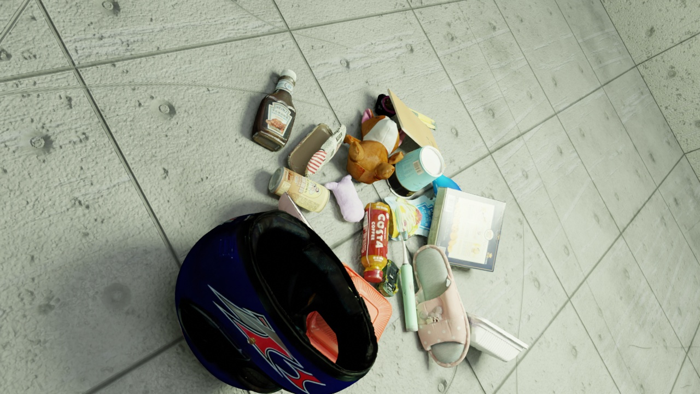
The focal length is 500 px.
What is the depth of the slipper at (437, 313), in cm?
112.1
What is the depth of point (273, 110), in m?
1.057
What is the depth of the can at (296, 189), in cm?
103.0
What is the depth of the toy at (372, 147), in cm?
117.1
